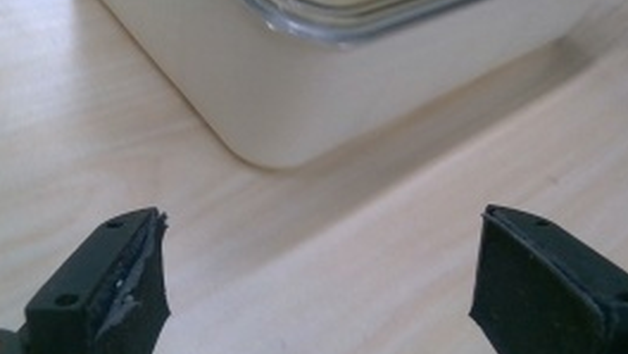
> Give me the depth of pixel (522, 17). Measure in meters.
0.274
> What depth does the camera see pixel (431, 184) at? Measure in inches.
9.9
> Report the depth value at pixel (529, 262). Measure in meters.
0.086
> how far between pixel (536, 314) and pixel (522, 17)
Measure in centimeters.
22.7
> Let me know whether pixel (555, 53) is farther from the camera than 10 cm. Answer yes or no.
yes
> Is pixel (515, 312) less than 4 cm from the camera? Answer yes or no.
no
